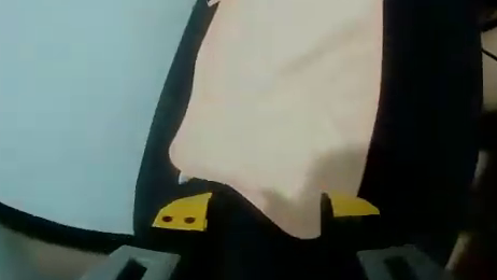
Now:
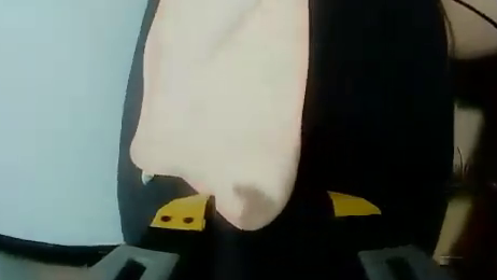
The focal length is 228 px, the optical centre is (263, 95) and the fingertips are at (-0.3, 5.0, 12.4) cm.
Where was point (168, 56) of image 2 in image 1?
[219, 67]
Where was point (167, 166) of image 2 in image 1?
[213, 172]
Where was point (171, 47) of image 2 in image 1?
[224, 59]
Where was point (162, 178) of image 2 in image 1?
[202, 181]
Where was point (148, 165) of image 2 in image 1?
[189, 167]
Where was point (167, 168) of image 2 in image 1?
[213, 174]
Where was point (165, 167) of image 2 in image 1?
[210, 173]
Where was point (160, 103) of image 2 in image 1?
[206, 111]
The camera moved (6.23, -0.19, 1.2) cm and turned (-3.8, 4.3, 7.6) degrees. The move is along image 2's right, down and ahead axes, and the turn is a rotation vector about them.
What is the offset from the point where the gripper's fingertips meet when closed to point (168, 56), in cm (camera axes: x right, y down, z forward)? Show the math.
Same point in image 1: (219, 67)
Lens distortion: too large to triangulate
Depth ≈ 32.0 cm
Right of the camera ≈ -14.4 cm
Down from the camera ≈ -5.9 cm
From the fingertips = (right, down, depth) - fingertips = (-14.4, -5.9, 32.0) - (-0.3, 5.0, 12.4) = (-14.1, -10.9, 19.6) cm
Between the fingers? no
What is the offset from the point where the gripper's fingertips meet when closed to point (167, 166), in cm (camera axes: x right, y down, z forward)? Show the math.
Same point in image 1: (213, 172)
Lens distortion: too large to triangulate
Depth ≈ 26.5 cm
Right of the camera ≈ -12.4 cm
Down from the camera ≈ 9.1 cm
From the fingertips = (right, down, depth) - fingertips = (-12.4, 9.1, 26.5) - (-0.3, 5.0, 12.4) = (-12.1, 4.1, 14.1) cm
Between the fingers? no
